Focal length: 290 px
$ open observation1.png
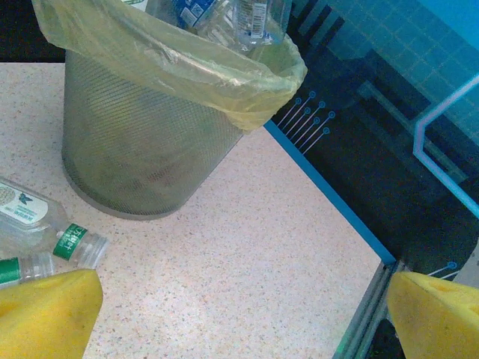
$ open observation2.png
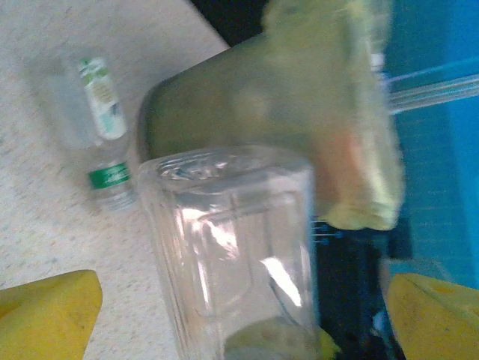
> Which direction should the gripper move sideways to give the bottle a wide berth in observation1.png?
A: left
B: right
B
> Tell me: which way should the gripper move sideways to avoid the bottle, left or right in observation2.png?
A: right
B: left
A
